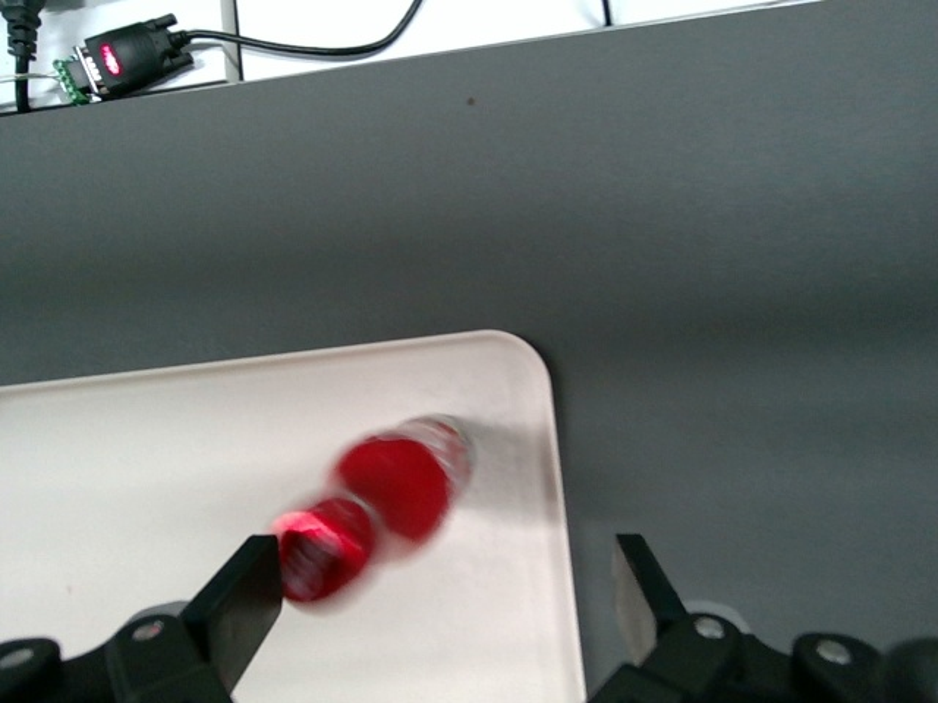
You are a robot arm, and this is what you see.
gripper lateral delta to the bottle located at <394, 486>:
Left by 0.7 in.
